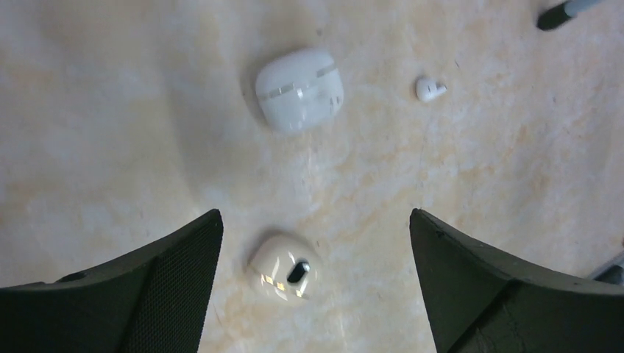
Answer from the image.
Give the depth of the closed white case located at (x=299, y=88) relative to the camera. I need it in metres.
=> 0.183 m
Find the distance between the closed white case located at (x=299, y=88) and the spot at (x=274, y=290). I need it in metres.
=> 0.133 m
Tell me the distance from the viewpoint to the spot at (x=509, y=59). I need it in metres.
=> 0.290 m
